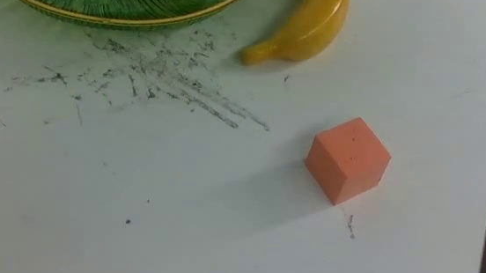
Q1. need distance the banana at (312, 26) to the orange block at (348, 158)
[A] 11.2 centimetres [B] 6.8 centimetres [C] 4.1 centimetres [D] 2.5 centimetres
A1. A

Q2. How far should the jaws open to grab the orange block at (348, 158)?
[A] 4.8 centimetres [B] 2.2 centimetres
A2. A

